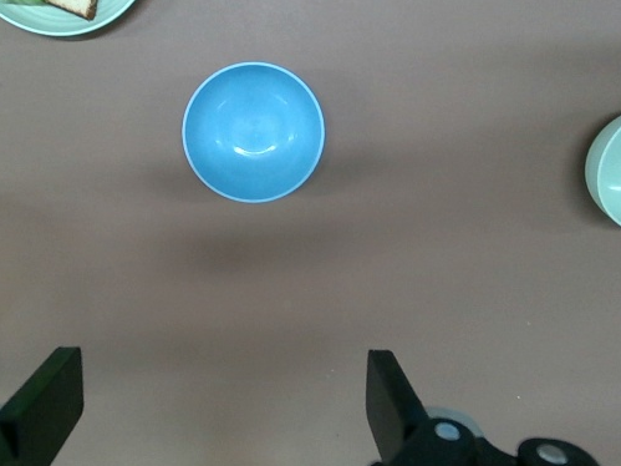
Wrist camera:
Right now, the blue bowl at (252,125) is 34.9 cm from the gripper tips.
